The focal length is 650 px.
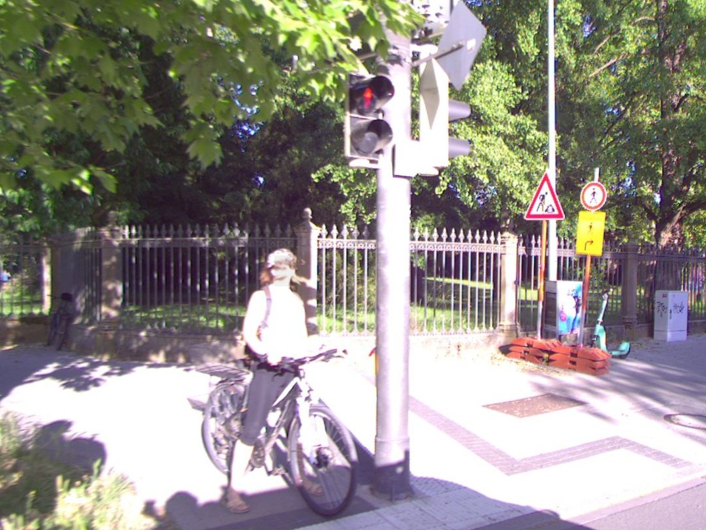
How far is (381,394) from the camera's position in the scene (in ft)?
25.8

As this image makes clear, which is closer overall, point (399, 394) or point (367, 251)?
point (399, 394)

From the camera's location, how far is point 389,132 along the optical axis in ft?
14.9

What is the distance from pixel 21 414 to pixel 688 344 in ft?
37.8

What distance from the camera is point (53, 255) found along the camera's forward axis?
14.5m

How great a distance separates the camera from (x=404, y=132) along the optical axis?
4.64 metres

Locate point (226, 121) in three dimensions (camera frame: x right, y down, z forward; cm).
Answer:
(-87, -97, 480)

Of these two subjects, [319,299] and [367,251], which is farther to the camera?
[319,299]

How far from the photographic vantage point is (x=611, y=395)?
7849mm

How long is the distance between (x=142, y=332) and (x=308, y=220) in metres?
18.9

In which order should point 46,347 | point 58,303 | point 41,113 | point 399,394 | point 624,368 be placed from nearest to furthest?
point 41,113, point 399,394, point 624,368, point 46,347, point 58,303

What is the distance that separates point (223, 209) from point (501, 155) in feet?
84.4

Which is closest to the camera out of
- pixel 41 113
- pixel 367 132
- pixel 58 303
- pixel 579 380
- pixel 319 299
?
pixel 367 132

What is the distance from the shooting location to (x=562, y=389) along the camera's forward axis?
8282mm

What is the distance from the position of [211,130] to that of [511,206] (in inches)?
366

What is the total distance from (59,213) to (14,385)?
11970 mm

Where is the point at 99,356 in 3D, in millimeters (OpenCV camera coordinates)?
(-4144, 1474, 11331)

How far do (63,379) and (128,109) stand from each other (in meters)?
4.88

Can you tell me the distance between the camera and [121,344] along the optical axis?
36.9 ft

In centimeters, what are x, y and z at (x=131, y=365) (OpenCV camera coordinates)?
(-330, 147, 1030)

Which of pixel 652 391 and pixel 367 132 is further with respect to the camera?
pixel 652 391

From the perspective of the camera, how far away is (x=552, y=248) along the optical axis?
1126cm

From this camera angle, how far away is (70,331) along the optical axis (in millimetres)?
12831
